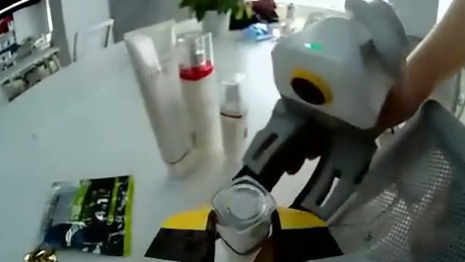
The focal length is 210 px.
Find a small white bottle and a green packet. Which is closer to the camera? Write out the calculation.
Small white bottle: at (232, 103), depth ≈ 22.4 cm
Green packet: at (88, 217), depth ≈ 19.2 cm
Comparison: 19.2 < 22.4
Answer: green packet
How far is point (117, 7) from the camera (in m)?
2.462
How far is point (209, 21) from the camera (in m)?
0.884
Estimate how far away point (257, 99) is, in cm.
42.4
